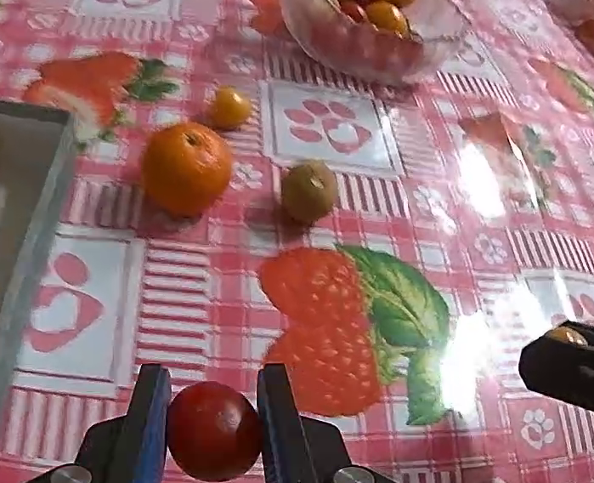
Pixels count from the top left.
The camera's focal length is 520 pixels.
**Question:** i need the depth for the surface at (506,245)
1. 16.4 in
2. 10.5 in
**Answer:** 2. 10.5 in

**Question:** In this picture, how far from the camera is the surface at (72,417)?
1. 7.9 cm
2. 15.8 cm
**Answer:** 2. 15.8 cm

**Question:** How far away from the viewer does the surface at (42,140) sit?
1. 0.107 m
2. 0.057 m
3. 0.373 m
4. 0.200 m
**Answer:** 4. 0.200 m

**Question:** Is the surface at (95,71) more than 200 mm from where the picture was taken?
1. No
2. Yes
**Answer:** 2. Yes

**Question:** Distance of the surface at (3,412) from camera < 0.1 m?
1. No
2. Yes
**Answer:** 1. No

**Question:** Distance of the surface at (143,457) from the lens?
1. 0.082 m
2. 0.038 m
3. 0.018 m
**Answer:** 1. 0.082 m

